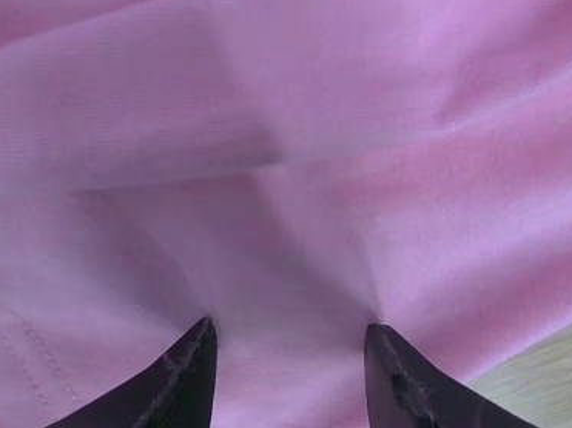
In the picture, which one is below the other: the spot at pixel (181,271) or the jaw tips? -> The jaw tips
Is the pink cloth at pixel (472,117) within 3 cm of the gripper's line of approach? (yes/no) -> No
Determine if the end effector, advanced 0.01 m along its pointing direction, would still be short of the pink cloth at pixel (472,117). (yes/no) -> Yes
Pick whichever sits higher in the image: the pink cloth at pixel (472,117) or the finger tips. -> The pink cloth at pixel (472,117)
